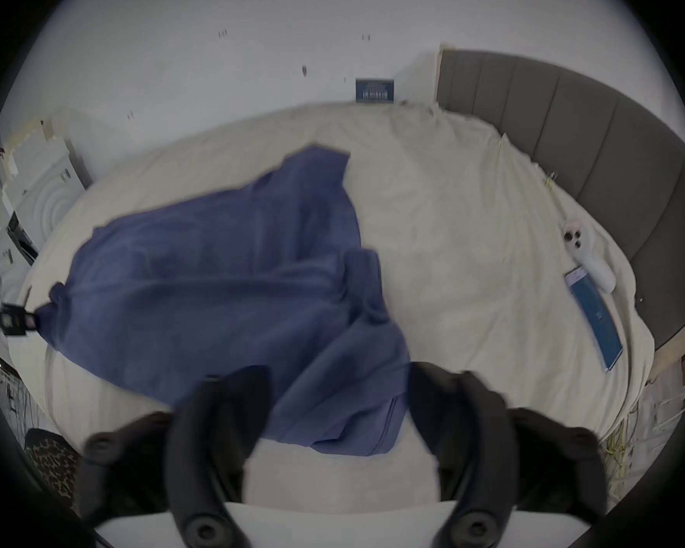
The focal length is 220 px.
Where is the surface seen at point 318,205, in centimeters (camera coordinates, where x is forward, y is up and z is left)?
(25.7, 8.3, 2.9)

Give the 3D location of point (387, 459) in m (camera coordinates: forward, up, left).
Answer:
(0.121, -0.136, -0.033)

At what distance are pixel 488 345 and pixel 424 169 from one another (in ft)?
0.937

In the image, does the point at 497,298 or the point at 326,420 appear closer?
the point at 326,420

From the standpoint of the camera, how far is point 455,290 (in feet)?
0.648

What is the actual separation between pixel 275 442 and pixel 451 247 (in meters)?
0.256

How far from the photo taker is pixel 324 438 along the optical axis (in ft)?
0.378

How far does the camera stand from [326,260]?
19.8cm

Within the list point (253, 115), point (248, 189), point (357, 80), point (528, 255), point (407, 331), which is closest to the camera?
point (407, 331)

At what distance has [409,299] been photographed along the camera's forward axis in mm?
196

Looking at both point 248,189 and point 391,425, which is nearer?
point 391,425

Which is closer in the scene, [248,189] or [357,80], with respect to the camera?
[248,189]

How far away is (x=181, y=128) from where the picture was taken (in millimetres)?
743

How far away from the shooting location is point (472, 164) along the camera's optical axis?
0.329 meters

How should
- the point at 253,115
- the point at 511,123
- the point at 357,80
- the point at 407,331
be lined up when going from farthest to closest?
the point at 253,115, the point at 357,80, the point at 511,123, the point at 407,331

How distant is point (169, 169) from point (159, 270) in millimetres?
440

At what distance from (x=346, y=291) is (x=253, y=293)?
0.282 ft

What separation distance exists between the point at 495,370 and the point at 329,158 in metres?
0.328

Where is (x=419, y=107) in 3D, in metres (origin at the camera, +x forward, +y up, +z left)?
(0.661, 0.654, -0.305)

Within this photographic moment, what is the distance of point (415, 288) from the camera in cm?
20.3

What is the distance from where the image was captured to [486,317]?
0.178 metres

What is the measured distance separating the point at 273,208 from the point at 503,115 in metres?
0.637

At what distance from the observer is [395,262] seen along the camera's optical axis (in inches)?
8.72
